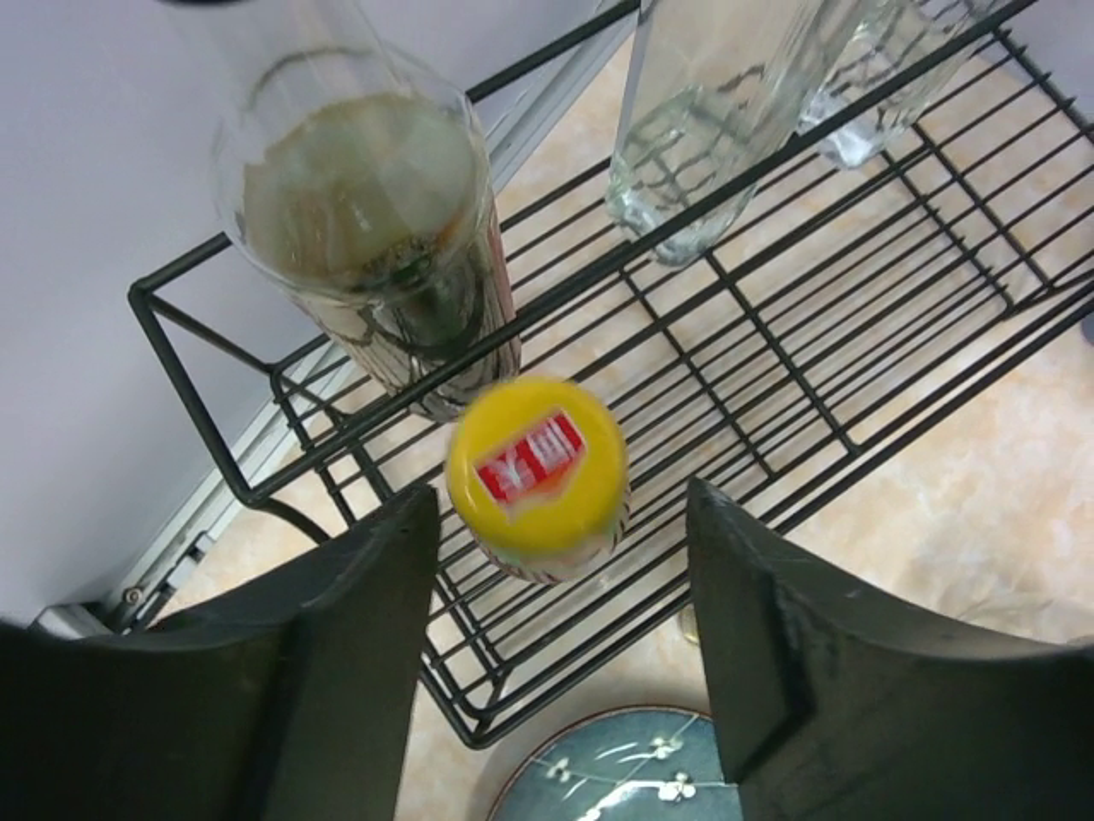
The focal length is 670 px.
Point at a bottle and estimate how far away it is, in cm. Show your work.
Location: (351, 171)
Endpoints: (218, 211), (484, 151)
Apparent size = sqrt((484 - 218)^2 + (211 - 151)^2) = 273 px
Actual size ≈ 6.3 cm
Distance = focal length * actual size / apparent size = 670 * 6.3 / 273 = 15.5 cm
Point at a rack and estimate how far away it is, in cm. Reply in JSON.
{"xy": [864, 300], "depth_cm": 47.1}
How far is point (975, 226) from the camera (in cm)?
48.2
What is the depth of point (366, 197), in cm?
14.7
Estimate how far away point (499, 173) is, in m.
0.498
